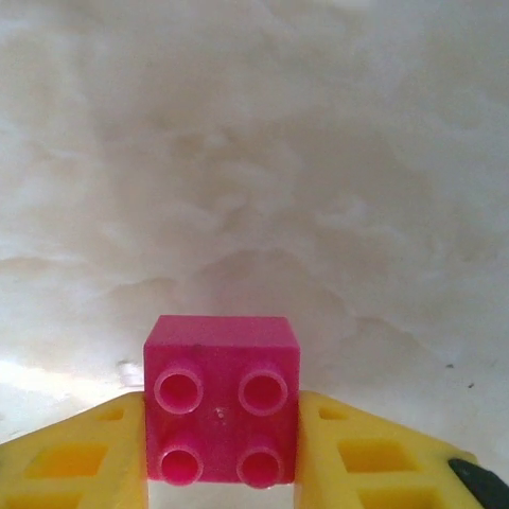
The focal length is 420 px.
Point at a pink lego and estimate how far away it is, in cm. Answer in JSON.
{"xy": [222, 373], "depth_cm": 8.4}
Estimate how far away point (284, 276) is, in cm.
11.5
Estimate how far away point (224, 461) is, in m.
0.085
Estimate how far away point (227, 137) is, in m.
0.111
